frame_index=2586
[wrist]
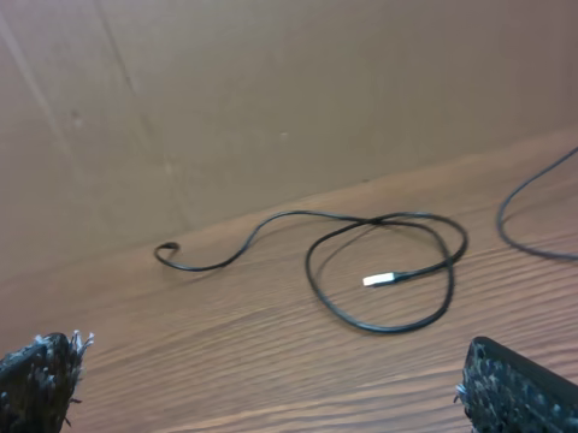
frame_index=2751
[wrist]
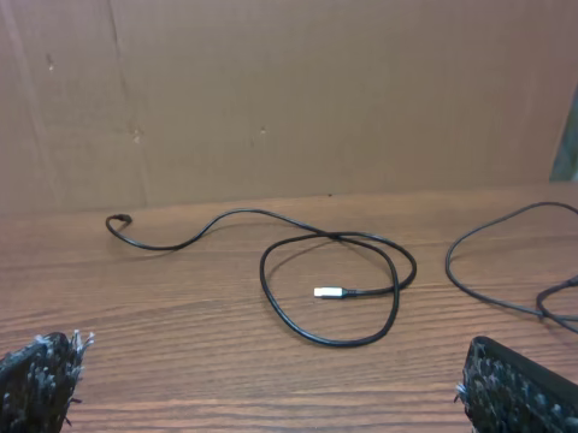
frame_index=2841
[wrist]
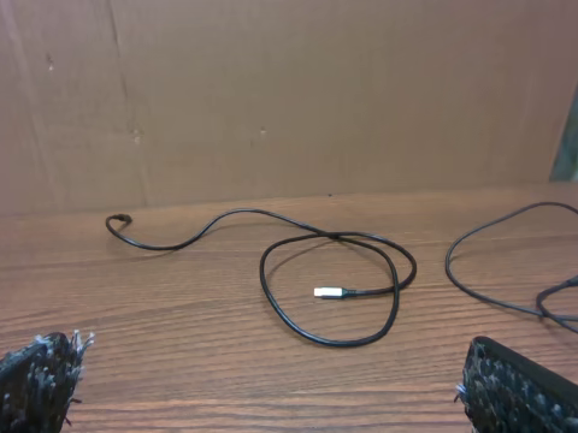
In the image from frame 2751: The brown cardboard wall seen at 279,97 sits 575 mm from the camera.
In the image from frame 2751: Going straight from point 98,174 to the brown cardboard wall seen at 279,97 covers 309 mm.
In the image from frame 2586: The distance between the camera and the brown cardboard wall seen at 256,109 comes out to 581 mm.
